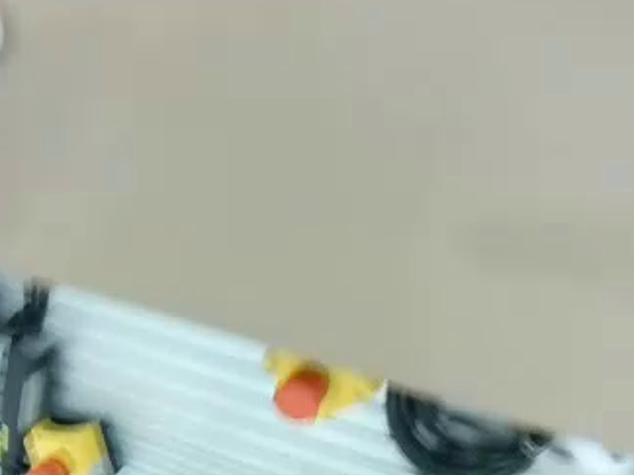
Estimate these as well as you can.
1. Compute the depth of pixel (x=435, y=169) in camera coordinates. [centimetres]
41.0 cm
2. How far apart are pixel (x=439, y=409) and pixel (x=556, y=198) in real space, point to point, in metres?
0.251 m
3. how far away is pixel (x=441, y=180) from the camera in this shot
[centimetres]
41.0 cm
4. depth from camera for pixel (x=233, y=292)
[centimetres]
47.7 cm
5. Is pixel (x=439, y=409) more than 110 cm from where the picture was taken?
no
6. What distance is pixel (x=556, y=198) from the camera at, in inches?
15.4 in
